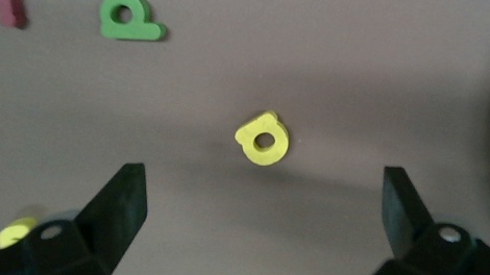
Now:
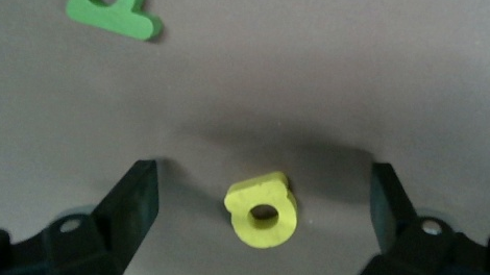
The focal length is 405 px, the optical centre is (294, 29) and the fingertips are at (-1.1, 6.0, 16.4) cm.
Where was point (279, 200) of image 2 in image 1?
[272, 127]
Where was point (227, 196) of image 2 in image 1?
[236, 132]
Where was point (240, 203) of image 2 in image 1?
[246, 136]
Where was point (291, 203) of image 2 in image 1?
[281, 128]
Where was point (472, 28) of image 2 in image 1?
out of view
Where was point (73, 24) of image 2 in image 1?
[107, 41]
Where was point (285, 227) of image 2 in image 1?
[281, 146]
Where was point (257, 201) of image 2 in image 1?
[257, 131]
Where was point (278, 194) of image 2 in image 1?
[271, 123]
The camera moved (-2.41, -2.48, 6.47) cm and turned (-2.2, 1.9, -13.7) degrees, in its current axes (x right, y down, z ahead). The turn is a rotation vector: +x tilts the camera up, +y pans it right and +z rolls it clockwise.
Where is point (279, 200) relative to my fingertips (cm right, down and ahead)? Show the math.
In image 1: (272, 127)
Lens distortion: small
With the camera's turn undone = (272, 127) rotated by (2.2, -1.9, 13.7) degrees = (238, 102)
Disparity in y = 102 - 200 = -98 px
Pixels from centre = 102 - 29 = 73 px
Depth = (focal length × move down - pixels from centre × move ahead) / disparity = (405 × (-2.48) - 73 × 6.47) / (-98) = (-1004.4 - 472.31) / (-98) = -1476.71 / (-98) = 15.1 cm
Right of the camera = (x - centre x) × depth / focal length = (279 - 294) × 15.1 / 405 = -0.6 cm
Down from the camera = (y - centre y) × depth / focal length = (200 - 29) × 15.1 / 405 = 6.4 cm
Offset = (right, down, depth) - fingertips = (-0.6, 6.4, 15.1) - (-1.1, 6.0, 16.4) = (0.5, 0.4, -1.3) cm
Between the fingers? yes
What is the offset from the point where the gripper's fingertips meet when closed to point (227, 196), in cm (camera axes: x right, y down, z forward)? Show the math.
In image 1: (236, 132)
Lens distortion: small
With the camera's turn undone = (236, 132) rotated by (2.2, -1.9, 13.7) degrees = (202, 98)
Disparity in y = 98 - 196 = -98 px
Pixels from centre = 98 - 29 = 69 px
Depth = (focal length × move down - pixels from centre × move ahead) / disparity = (405 × (-2.48) - 69 × 6.47) / (-98) = (-1004.4 - 446.43) / (-98) = -1450.83 / (-98) = 14.8 cm
Right of the camera = (x - centre x) × depth / focal length = (227 - 294) × 14.8 / 405 = -2.4 cm
Down from the camera = (y - centre y) × depth / focal length = (196 - 29) × 14.8 / 405 = 6.1 cm
Offset = (right, down, depth) - fingertips = (-2.4, 6.1, 14.8) - (-1.1, 6.0, 16.4) = (-1.3, 0.1, -1.6) cm
Between the fingers? yes
